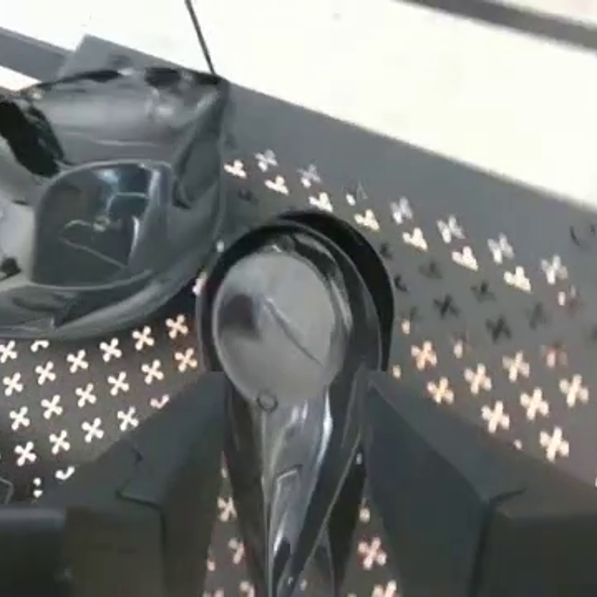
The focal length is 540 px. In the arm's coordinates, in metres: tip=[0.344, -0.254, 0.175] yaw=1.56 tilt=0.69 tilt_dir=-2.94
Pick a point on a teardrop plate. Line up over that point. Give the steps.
Teardrop plate: at (289, 359)
Going straight down, the gripper lands at: (303, 403)
Gap right in the picture: about -0.003 m
Gap up in the picture: about 0.011 m
Picture right, in the arm's axes = (cos(yaw), sin(yaw)) = (cos(1.56), sin(1.56)) = (0.011, 1.000)
Picture up, in the arm's axes = (-sin(yaw), cos(yaw)) = (-1.000, 0.011)
Move = gap right * picture right + gap up * picture up = -0.003 * (0.011, 1.000) + 0.011 * (-1.000, 0.011) = (-0.011, -0.003) m
New position = tip + move = (0.344, -0.254) + (-0.011, -0.003) = (0.333, -0.257) m
Length of the move = sqrt((-0.011)^2 + (-0.003)^2) = 0.011 m
Lined up to begin with (within 0.02 m)? 0.011 < 0.02, so yes
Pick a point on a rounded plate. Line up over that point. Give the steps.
Rounded plate: at (87, 189)
Going straight down, the gripper lands at: (303, 403)
Gap right in the picture: about -0.062 m
Gap up in the picture: about 0.064 m
Picture right, in the arm's axes = (cos(yaw), sin(yaw)) = (cos(1.56), sin(1.56)) = (0.011, 1.000)
Picture up, in the arm's axes = (-sin(yaw), cos(yaw)) = (-1.000, 0.011)
Move = gap right * picture right + gap up * picture up = -0.062 * (0.011, 1.000) + 0.064 * (-1.000, 0.011) = (-0.065, -0.061) m
New position = tip + move = (0.344, -0.254) + (-0.065, -0.061) = (0.279, -0.315) m
Length of the move = sqrt((-0.065)^2 + (-0.061)^2) = 0.089 m
Lined up to begin with (within 0.02 m)? 0.089 >= 0.02, so no
